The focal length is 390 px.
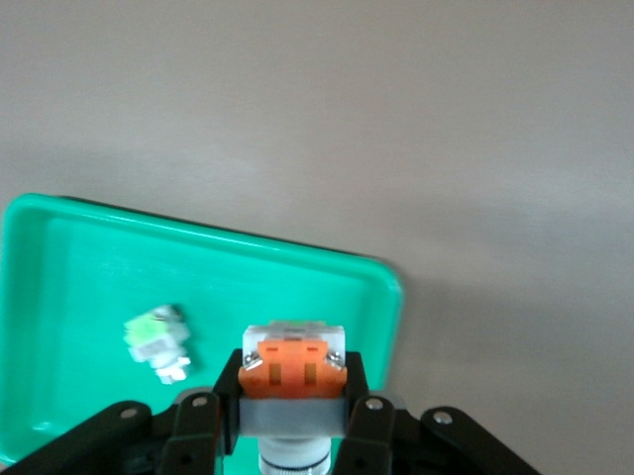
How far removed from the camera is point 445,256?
31.4 centimetres

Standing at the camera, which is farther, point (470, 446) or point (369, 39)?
point (369, 39)

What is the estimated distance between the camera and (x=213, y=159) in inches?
12.64

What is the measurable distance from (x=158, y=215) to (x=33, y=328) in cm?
16.3

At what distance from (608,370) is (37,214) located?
0.499m

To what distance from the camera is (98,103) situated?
0.324 metres

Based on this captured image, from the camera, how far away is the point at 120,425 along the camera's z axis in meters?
0.102

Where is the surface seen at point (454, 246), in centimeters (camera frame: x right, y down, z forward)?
(10.9, 0.4, 31.2)

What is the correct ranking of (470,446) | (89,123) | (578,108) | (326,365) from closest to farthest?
(470,446) < (326,365) < (578,108) < (89,123)

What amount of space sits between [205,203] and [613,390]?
1.227 feet

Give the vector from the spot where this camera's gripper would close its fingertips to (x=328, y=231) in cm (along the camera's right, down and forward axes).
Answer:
(1.7, -7.1, 15.5)

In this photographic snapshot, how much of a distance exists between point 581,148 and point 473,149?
0.082 meters

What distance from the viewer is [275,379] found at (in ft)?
0.424

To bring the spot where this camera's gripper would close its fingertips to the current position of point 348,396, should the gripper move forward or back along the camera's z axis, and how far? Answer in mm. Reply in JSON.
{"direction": "back", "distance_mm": 38}

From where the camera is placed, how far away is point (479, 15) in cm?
29.0

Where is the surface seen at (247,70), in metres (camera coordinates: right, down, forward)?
(-0.059, -0.139, 0.310)

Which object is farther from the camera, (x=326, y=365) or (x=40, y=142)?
(x=40, y=142)

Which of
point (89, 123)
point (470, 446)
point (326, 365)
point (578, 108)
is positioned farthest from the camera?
point (89, 123)

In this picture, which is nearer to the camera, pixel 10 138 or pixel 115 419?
pixel 115 419

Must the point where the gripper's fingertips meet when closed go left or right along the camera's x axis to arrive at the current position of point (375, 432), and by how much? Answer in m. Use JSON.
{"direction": "right", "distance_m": 0.025}

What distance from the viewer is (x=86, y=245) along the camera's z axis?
0.339 meters

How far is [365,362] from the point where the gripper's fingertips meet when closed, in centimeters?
16.5

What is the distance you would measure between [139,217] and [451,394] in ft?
0.981

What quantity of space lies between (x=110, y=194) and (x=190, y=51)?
139 mm

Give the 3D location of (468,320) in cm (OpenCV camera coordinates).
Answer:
(12.3, 6.5, 31.8)

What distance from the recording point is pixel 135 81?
31.9 centimetres

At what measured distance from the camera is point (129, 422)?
10.4 centimetres
